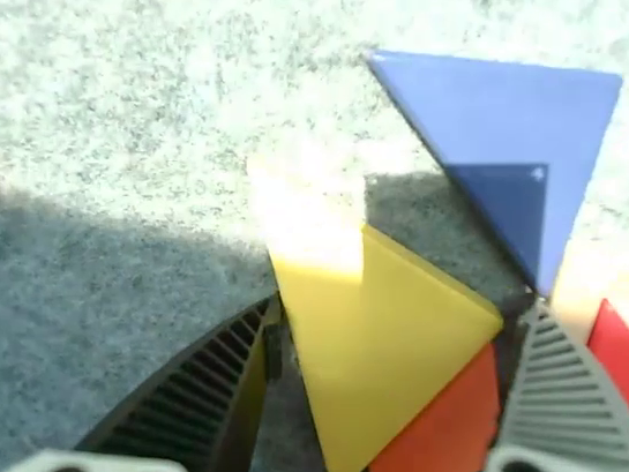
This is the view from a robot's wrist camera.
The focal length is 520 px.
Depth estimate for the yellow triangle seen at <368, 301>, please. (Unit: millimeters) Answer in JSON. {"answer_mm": 119}
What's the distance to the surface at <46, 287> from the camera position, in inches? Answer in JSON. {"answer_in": 4.9}
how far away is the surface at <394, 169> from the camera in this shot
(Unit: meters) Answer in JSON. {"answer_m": 0.112}
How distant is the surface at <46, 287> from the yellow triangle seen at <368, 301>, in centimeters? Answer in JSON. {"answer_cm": 7.7}
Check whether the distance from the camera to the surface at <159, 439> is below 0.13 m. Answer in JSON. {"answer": true}
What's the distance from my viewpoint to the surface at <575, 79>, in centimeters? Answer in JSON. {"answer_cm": 9.9}
